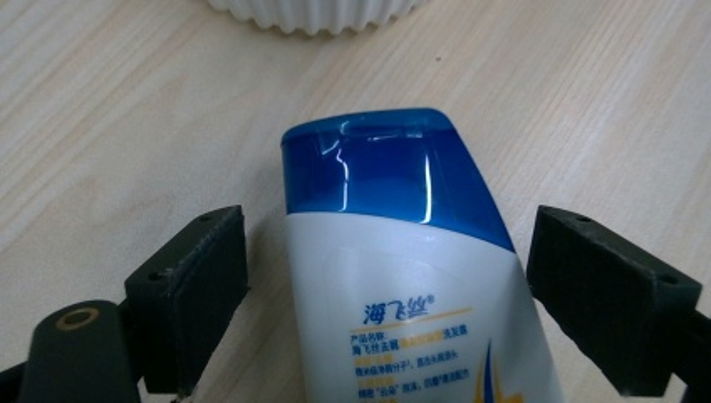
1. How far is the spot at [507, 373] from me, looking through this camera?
Approximately 2.9 inches.
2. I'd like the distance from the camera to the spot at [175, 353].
About 2.4 inches from the camera.
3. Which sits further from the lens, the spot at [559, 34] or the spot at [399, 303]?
The spot at [559, 34] is farther.
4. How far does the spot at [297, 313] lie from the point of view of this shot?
That's 3.2 inches.
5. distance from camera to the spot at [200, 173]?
4.3 inches, roughly.
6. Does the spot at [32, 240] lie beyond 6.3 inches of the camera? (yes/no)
No.
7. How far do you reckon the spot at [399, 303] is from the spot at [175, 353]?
Looks like 1.6 inches.
